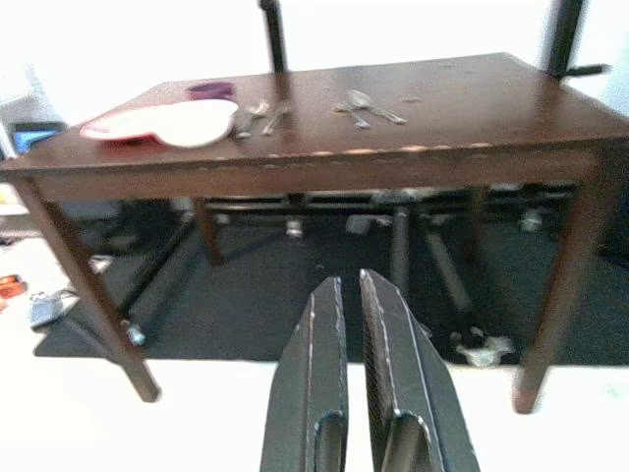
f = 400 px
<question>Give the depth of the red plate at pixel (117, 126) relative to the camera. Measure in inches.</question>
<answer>Approximately 28.2 inches.</answer>
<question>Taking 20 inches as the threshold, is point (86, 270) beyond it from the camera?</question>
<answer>yep</answer>
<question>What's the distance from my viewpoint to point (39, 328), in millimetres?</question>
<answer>I'd say 1155 millimetres.</answer>
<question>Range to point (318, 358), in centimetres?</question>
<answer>It's about 7.5 centimetres away.</answer>
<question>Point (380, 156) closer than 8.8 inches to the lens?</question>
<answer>nope</answer>
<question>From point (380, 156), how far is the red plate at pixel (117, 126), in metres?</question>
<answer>0.486 metres</answer>
